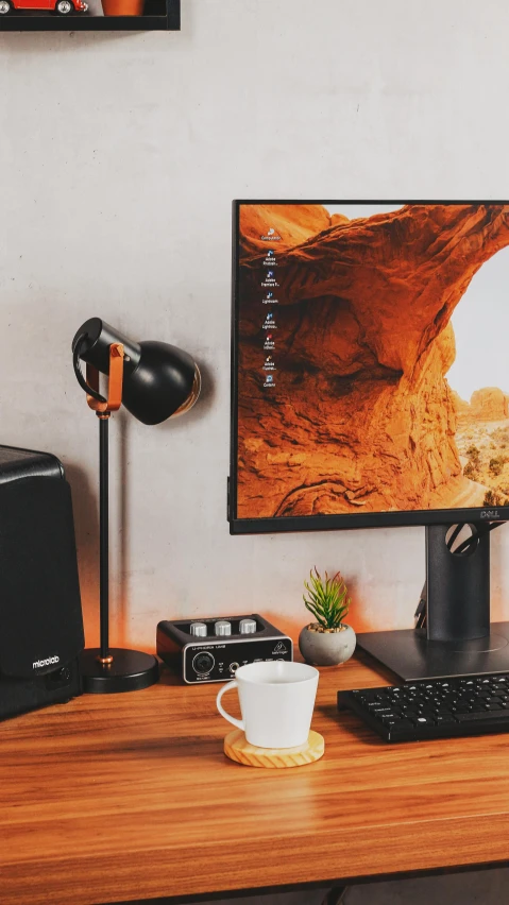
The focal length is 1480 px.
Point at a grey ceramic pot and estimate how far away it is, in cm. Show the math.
Location: (326, 645)
Edge pixels: (299, 646), (354, 645)
Span in the image = sqrt((354 - 299)^2 + (646 - 645)^2) = 55 px
True span: about 6.6 cm
Distance = focal length * true span / span in the image = 1480 * 6.6 / 55 = 177.6 cm
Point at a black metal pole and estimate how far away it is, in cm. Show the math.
Location: (104, 536)
Edge pixels: (102, 415), (104, 658)
Span in the image = sqrt((104 - 102)^2 + (658 - 415)^2) = 243 px
True span: about 28.8 cm
Distance = focal length * true span / span in the image = 1480 * 28.8 / 243 = 175.4 cm
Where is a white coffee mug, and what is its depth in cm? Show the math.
Location: (273, 702)
Edge pixels: (233, 724), (318, 677)
Span in the image = sqrt((318 - 233)^2 + (724 - 677)^2) = 97 px
True span: about 9.8 cm
Distance = focal length * true span / span in the image = 1480 * 9.8 / 97 = 149.5 cm
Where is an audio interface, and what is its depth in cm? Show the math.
Location: (219, 646)
Edge pixels: (157, 650), (291, 641)
Span in the image = sqrt((291 - 157)^2 + (650 - 641)^2) = 134 px
True span: about 15.6 cm
Distance = focal length * true span / span in the image = 1480 * 15.6 / 134 = 172.3 cm
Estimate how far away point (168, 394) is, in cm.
176.4
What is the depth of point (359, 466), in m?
1.73
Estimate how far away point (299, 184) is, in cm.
187.7
